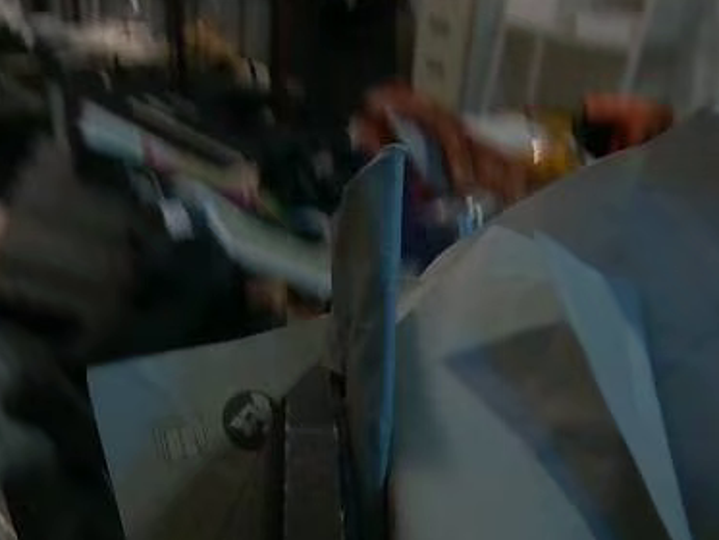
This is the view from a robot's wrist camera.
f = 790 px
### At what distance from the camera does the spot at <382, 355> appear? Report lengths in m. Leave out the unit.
0.092

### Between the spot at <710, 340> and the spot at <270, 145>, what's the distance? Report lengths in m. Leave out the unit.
0.491

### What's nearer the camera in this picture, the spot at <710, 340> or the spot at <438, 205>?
spot at <710, 340>

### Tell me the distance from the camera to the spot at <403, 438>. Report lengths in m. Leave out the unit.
0.086

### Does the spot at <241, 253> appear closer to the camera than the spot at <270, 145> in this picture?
Yes.

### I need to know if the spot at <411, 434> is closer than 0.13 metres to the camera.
Yes.

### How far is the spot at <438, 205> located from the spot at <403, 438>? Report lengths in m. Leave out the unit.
0.483

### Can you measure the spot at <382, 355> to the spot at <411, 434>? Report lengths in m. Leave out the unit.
0.010

